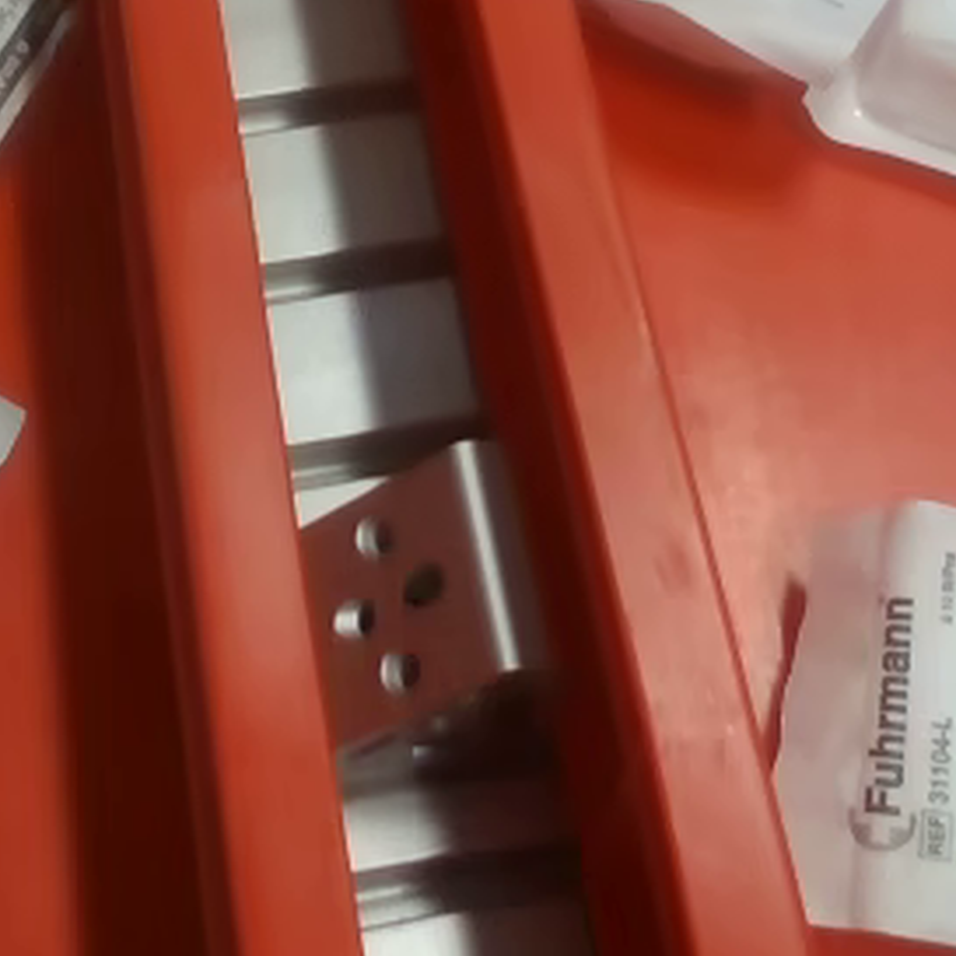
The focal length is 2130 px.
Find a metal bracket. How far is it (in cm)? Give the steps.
Pixel: (414, 569)
Edges: (393, 479), (448, 728)
Span in the image = sqrt((448 - 393)^2 + (728 - 479)^2) = 255 px
True span ≈ 4.2 cm
Distance from the camera = focal length * true span / span in the image = 2130 * 4.2 / 255 = 35.1 cm
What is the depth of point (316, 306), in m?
0.41
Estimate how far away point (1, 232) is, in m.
0.42
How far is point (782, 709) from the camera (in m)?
0.37
